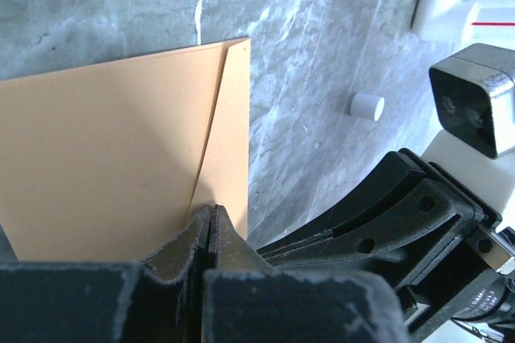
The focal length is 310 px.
how wide the small white cylinder @ (x=365, y=105) is (metres)?
Approximately 0.019 m.
Quick question, how long is the small white cylinder @ (x=365, y=105) (metres)?
Approximately 0.027 m.
Give the 3D distance separating the envelope @ (x=94, y=136) and the small white cylinder @ (x=365, y=105). (Unit: metres)
Approximately 0.221 m.
